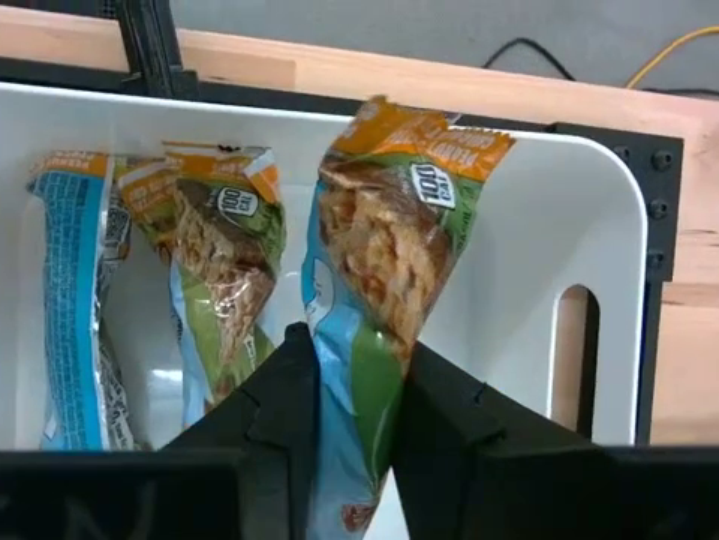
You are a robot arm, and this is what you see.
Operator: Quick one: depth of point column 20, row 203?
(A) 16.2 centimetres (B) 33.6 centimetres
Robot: A
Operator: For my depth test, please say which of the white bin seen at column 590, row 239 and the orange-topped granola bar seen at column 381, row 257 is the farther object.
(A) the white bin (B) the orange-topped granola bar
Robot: A
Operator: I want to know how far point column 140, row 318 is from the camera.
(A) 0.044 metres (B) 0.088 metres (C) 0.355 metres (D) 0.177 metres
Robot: D
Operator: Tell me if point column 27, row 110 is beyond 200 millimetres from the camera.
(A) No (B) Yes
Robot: A
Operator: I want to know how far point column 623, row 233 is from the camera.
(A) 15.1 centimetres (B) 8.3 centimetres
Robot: A
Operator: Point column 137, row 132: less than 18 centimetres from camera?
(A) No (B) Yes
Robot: B
